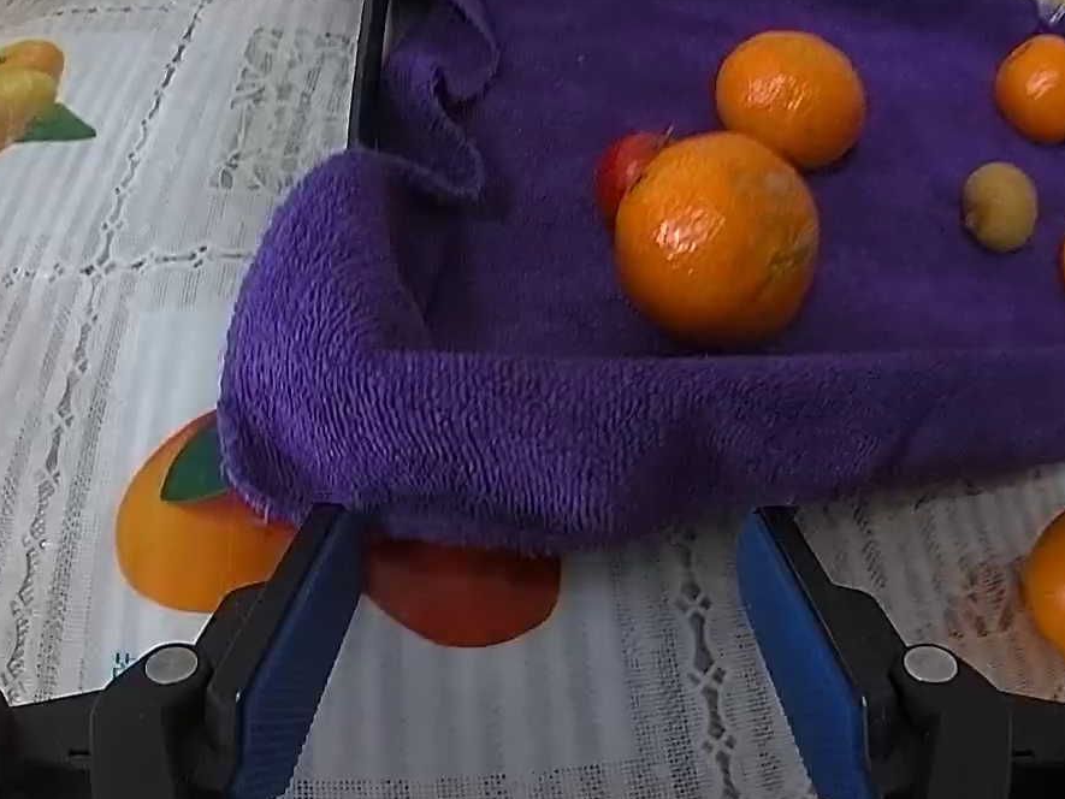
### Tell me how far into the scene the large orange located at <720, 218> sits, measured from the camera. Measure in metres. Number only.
0.127

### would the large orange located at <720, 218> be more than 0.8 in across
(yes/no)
yes

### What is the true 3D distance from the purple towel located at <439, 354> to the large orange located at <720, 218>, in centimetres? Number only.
5.6

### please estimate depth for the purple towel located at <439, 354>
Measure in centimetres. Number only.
10.2

